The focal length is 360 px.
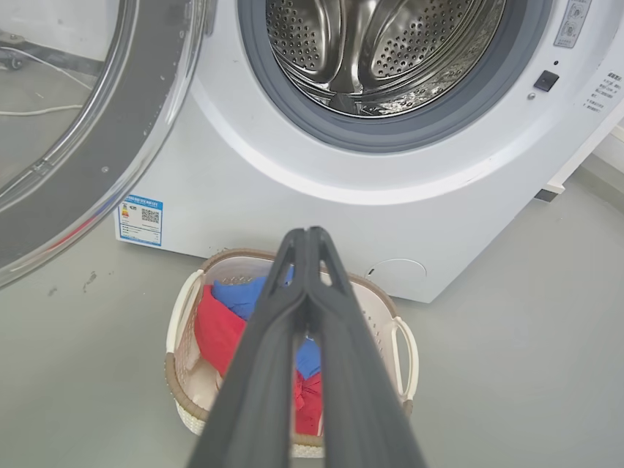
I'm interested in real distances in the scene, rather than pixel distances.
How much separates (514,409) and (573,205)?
1004 millimetres

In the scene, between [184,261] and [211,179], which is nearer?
[211,179]

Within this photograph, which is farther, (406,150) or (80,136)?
(406,150)

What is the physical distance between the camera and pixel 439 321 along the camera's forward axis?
0.747 m

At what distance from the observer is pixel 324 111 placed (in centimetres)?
46.8

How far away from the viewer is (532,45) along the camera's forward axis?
1.260 feet

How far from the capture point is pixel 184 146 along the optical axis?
0.474m

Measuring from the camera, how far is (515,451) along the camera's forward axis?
60.1 centimetres

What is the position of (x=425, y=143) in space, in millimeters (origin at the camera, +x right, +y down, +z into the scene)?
(154, -125, 481)

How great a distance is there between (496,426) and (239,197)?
587mm

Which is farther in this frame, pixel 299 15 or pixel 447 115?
pixel 299 15

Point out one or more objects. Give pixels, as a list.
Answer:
- door (144, 128)

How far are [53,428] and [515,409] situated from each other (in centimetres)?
72.7

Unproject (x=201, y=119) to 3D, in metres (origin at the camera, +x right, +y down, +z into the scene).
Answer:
(-0.139, -0.144, 0.445)

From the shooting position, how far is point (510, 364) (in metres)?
0.723

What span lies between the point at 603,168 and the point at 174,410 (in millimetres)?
1880

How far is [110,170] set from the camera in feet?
0.962

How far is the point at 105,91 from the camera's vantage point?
0.912 ft
